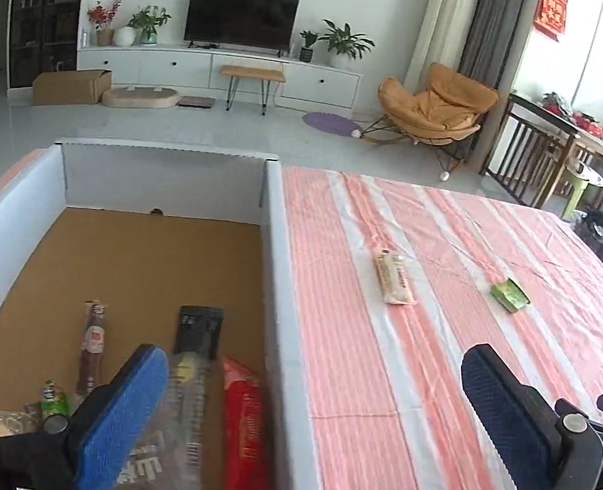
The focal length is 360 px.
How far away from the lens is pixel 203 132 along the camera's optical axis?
2.084m

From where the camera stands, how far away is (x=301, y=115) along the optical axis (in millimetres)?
2651

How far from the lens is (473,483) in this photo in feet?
0.766

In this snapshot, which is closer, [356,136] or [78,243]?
[78,243]

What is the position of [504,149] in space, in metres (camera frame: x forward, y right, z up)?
(2.278, 1.504, 0.711)

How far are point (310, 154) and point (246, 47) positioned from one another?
127.3cm

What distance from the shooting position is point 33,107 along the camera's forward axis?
6.856ft

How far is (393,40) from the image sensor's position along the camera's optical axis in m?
2.622

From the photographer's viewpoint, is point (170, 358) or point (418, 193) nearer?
point (170, 358)

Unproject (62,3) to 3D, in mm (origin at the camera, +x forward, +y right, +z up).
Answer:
(1936, -2001, 1987)

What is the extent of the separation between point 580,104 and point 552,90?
1.375 ft

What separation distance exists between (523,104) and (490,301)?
228.5 centimetres

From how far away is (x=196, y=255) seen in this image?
40.7 cm

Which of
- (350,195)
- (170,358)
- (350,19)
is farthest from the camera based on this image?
(350,19)

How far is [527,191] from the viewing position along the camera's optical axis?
2.035m

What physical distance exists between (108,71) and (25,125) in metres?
0.793

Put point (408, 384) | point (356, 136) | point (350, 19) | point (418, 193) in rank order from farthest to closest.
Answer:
point (350, 19) → point (356, 136) → point (418, 193) → point (408, 384)

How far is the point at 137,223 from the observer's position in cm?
43.0

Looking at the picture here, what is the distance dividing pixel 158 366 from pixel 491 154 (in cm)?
280.7

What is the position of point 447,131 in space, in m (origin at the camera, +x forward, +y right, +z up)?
(1.909, 0.856, 0.670)

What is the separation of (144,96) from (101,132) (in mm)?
587

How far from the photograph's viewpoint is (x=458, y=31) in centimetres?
227.9

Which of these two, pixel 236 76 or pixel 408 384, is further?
pixel 236 76
